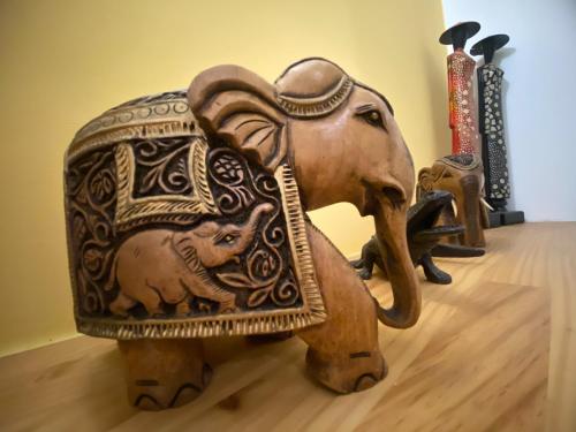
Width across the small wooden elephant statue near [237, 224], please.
Roughly 18.0 centimetres.
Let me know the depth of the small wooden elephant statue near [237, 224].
Roughly 17.0 centimetres.
